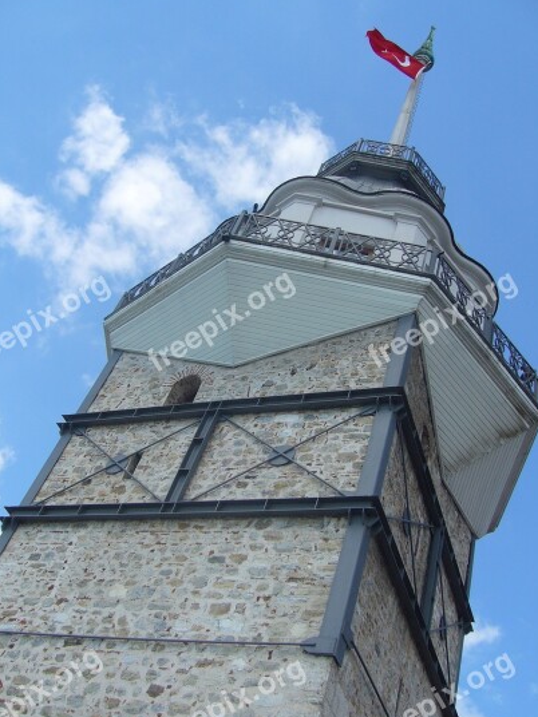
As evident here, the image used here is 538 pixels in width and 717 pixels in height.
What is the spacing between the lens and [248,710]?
7103mm

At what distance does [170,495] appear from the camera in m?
9.47

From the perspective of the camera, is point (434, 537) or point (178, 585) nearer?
point (178, 585)

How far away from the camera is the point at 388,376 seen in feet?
33.2

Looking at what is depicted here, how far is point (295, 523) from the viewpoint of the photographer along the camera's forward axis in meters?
8.51

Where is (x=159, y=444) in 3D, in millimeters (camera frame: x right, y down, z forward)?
(-1358, 1075, 10456)

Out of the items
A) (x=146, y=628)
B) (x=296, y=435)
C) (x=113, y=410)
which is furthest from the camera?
(x=113, y=410)

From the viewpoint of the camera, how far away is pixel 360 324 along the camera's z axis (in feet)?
36.2

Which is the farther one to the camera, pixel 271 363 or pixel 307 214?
pixel 307 214

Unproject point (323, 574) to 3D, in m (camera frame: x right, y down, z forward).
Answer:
(0.51, 2.04, 7.95)

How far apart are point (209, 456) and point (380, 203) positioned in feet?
18.7

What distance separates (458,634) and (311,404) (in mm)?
4405

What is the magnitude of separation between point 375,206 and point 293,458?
559 cm

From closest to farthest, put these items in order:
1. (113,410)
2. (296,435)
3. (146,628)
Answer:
(146,628) → (296,435) → (113,410)

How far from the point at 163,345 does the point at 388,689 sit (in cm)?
588

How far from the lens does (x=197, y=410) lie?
34.7ft

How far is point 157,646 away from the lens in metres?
7.89

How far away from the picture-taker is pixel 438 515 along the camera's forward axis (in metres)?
11.0

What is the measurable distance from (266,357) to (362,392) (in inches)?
72.4

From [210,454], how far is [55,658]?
287cm

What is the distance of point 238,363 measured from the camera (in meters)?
11.3

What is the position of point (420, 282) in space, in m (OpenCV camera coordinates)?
(1.94, -0.96, 10.78)
